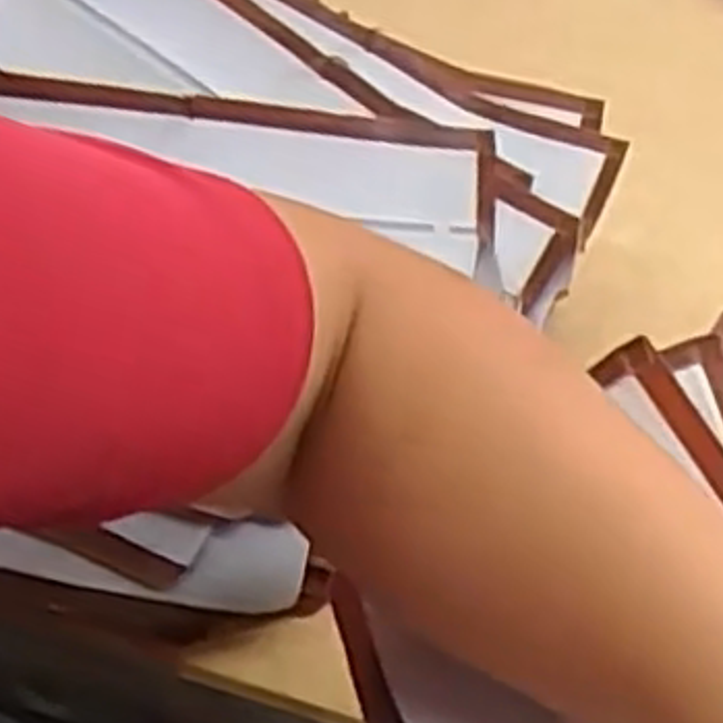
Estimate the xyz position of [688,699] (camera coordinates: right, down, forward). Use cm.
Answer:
(7.7, 8.0, 29.2)

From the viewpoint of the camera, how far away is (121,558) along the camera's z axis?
1.576 feet

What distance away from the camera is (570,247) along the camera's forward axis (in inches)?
19.99

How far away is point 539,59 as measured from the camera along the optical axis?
65.7 cm

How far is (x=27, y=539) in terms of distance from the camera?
0.489m

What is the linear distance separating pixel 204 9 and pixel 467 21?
215mm

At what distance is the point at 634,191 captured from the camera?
23.54 inches

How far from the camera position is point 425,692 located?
0.341 meters

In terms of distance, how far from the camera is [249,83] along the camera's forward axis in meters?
0.501

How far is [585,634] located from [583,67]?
1.325 feet

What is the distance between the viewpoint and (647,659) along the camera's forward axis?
299 mm

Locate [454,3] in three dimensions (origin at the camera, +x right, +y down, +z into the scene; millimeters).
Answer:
(51, -191, 686)

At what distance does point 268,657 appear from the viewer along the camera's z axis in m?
0.491

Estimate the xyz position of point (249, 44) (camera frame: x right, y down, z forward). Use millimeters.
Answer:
(-41, -121, 504)

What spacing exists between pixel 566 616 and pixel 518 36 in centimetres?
42.8
